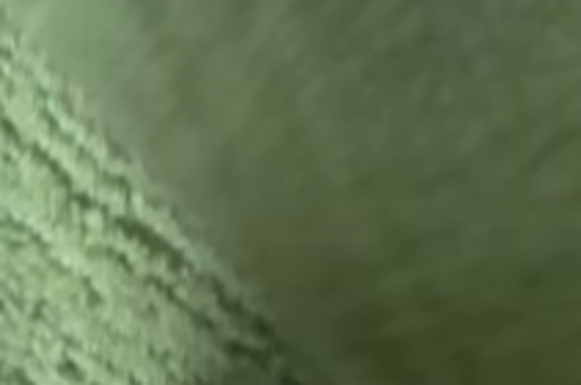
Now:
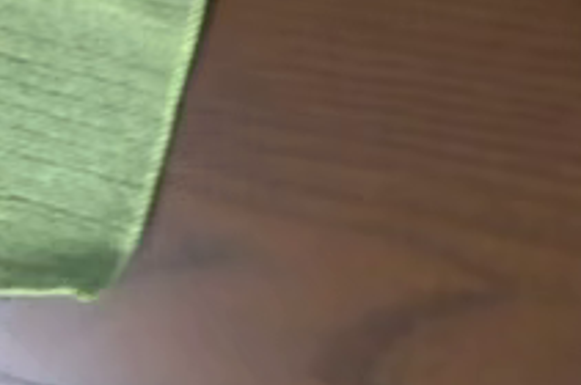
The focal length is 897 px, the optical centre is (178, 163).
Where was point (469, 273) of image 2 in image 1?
out of view
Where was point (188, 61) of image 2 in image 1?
out of view
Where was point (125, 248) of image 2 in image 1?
out of view
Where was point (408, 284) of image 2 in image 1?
out of view
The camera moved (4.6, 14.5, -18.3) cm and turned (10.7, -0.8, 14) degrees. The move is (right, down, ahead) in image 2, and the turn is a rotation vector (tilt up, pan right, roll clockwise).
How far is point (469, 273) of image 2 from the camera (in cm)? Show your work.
Same point in image 1: out of view, so can't triangulate
Estimated depth ≈ 28.5 cm
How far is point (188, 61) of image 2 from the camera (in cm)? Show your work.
Same point in image 1: out of view, so can't triangulate
Estimated depth ≈ 27.9 cm
